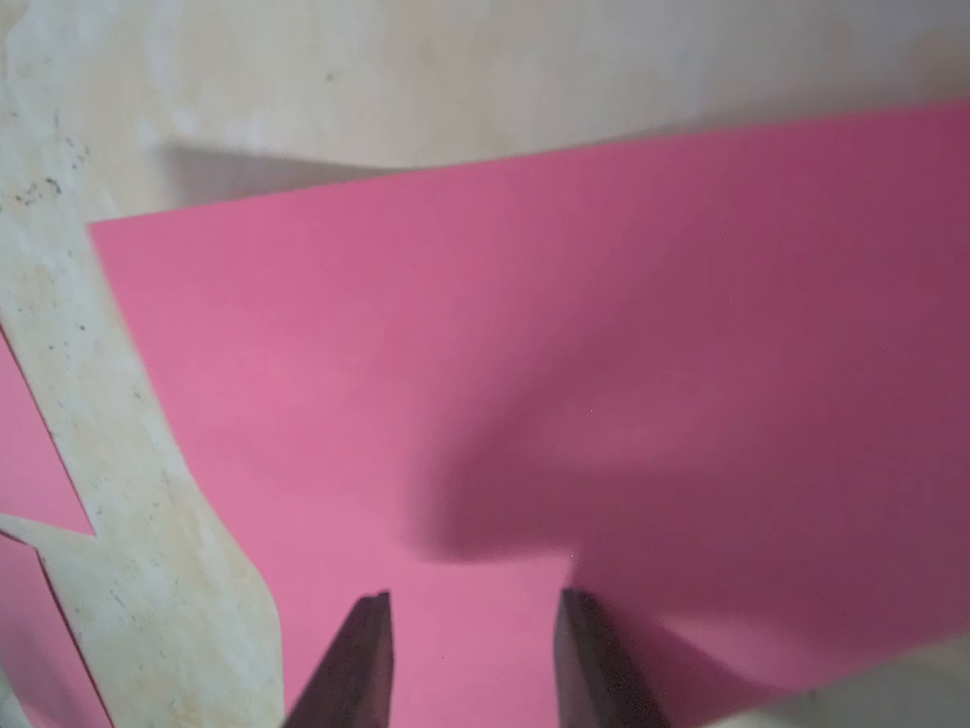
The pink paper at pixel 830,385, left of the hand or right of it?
right
